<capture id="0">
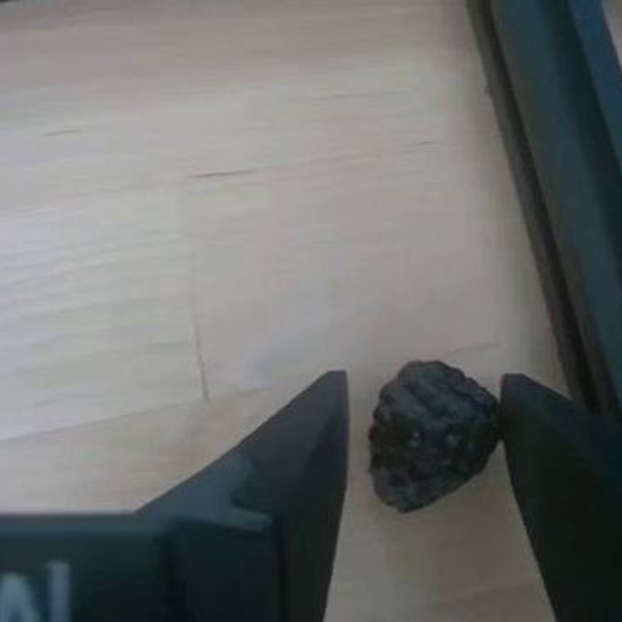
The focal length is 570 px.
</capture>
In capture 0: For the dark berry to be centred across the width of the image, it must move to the left.
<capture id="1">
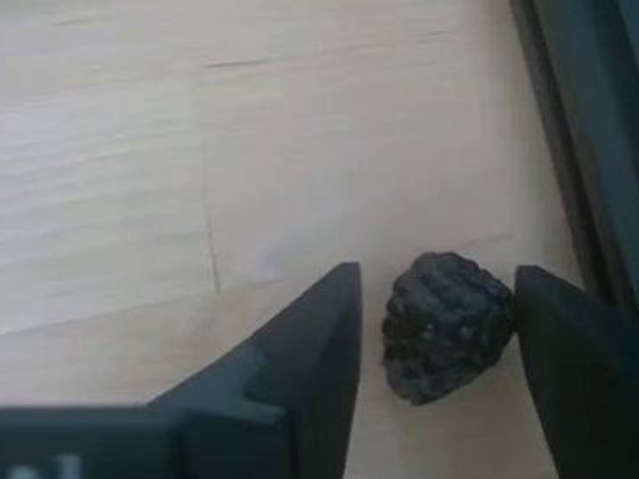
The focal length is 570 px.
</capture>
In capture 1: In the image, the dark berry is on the right.
